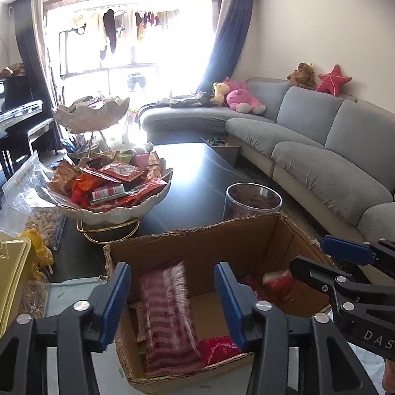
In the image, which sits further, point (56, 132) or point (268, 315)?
point (56, 132)

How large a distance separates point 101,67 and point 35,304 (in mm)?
4134

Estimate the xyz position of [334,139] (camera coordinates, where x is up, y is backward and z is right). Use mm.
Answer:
(461, -1282, 1066)

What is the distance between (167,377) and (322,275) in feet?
0.42

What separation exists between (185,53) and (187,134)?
2.31 meters

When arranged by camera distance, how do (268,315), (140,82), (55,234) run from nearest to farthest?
(268,315), (55,234), (140,82)

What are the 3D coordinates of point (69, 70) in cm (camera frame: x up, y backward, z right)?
(247.4, -277.7, -228.3)

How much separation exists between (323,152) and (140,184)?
118.2cm

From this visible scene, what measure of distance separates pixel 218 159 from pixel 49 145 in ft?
7.01

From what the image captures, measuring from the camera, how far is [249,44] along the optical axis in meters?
2.23

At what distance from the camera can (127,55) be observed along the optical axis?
3.06 meters

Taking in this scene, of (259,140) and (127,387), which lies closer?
(127,387)

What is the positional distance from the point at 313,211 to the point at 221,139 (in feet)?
3.69

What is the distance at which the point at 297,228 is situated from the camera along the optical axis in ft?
0.81

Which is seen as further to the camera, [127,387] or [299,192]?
[299,192]

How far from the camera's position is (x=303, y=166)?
3.231ft

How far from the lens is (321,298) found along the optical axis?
0.20 m

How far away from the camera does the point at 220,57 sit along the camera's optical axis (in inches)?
86.98

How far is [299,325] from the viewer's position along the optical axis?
0.07m

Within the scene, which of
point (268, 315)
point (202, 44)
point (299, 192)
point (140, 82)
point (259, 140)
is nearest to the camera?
point (268, 315)

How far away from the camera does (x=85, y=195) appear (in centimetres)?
37.8

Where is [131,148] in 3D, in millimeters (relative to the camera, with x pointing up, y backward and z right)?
(168, -650, -216)

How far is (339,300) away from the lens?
0.280ft
